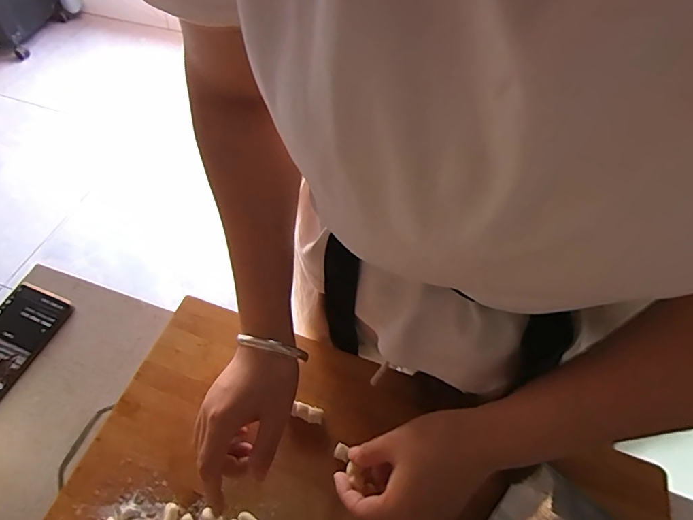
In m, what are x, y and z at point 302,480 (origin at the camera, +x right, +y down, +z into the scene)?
(-0.039, 0.192, 0.380)

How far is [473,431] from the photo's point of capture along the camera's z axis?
0.297m

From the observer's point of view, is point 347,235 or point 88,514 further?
point 88,514

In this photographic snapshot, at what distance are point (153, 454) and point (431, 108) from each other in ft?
1.240

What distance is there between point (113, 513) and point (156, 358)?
0.137m

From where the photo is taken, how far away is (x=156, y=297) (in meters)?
1.946

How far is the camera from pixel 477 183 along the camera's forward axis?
170 millimetres

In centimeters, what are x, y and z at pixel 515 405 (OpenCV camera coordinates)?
(10.8, 9.4, 29.4)

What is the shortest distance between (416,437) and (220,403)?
14.5 centimetres

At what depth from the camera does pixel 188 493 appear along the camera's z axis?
0.365 meters

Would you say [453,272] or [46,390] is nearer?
[453,272]

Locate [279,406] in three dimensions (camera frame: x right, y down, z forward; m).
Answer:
(-0.053, 0.113, 0.336)

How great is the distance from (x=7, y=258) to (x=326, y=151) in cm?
167.1

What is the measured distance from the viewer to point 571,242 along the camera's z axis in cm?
17.2

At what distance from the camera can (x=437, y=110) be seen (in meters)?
0.160

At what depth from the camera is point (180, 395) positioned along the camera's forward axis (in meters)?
0.411

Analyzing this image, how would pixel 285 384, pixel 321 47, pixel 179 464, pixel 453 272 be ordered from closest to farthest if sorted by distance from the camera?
pixel 321 47
pixel 453 272
pixel 285 384
pixel 179 464

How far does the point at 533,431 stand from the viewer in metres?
0.288

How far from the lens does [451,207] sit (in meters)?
0.185

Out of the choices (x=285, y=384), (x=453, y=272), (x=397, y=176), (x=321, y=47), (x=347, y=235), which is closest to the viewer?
(x=321, y=47)

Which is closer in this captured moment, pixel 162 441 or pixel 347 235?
pixel 347 235

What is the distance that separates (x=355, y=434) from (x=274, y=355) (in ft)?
0.384

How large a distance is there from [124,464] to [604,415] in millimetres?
376
